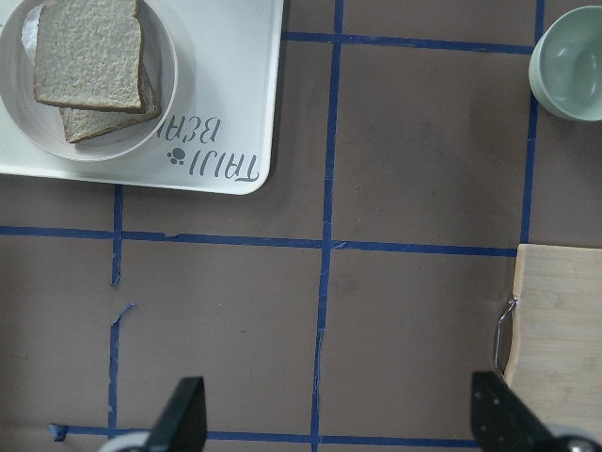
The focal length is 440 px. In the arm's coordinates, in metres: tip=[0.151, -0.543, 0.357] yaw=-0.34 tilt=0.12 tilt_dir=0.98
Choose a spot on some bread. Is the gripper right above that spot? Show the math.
Bread: pixel (88, 51)
Going straight down, the gripper lands at: (305, 275)
Gap right in the image ~ -0.225 m
Gap up in the image ~ 0.245 m
Image right, in the arm's axes = (cos(yaw), sin(yaw)) = (cos(-0.34), sin(-0.34)) = (0.943, -0.333)
Image up, in the arm's axes = (-sin(yaw), cos(yaw)) = (0.333, 0.943)
Move = gap right * image right + gap up * image up = -0.225 * (0.943, -0.333) + 0.245 * (0.333, 0.943) = (-0.131, 0.306) m
Target = tip + move = (0.151, -0.543) + (-0.131, 0.306) = (0.020, -0.237) m
Distance to move = sqrt((-0.131)**2 + 0.306**2) = 0.333 m
Lined up (within 0.02 m)? 0.333 >= 0.02, so no
